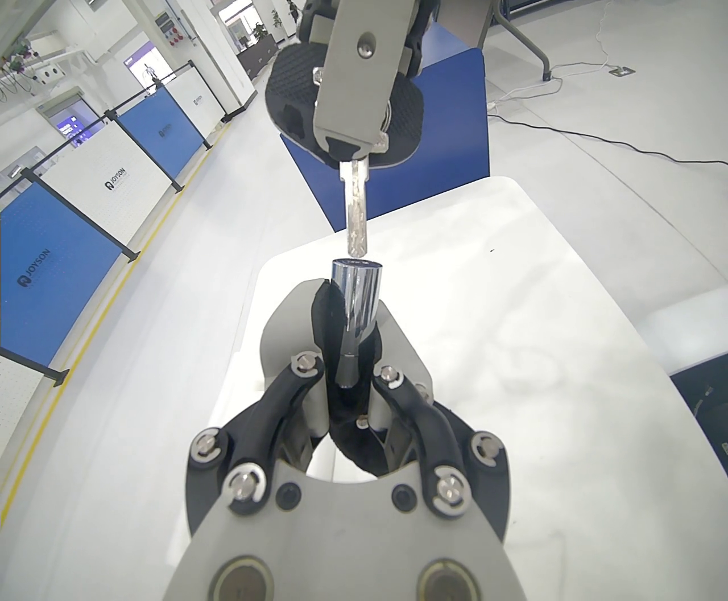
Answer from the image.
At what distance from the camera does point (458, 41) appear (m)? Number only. 0.496
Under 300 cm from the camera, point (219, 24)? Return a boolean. False
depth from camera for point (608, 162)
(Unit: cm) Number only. 120.4
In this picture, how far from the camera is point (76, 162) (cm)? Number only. 267.5
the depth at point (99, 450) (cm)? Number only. 143.3
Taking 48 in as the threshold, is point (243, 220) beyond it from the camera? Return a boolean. True
